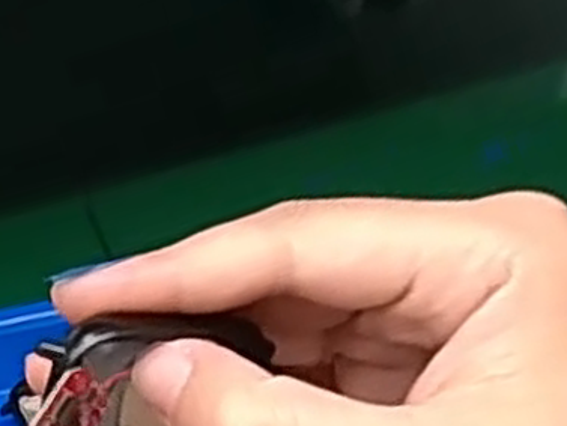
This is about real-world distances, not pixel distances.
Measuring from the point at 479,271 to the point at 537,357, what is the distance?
1.7 centimetres

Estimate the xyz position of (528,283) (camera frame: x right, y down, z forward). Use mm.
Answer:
(40, 12, 193)

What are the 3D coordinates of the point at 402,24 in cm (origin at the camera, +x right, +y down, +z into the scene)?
(20.0, -33.1, 200.0)

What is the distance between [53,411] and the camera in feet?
0.57

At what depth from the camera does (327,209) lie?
7.76 inches

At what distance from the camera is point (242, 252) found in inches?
7.58

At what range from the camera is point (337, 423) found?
18.0 centimetres

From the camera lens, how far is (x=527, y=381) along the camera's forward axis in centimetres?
19.1

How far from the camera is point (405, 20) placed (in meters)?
1.99

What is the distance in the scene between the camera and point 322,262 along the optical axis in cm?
19.3

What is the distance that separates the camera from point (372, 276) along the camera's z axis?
194 mm

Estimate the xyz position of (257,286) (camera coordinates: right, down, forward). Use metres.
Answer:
(-0.005, 0.013, 0.193)

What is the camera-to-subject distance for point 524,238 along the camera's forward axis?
0.644 ft

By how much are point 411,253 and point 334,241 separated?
1.3 centimetres
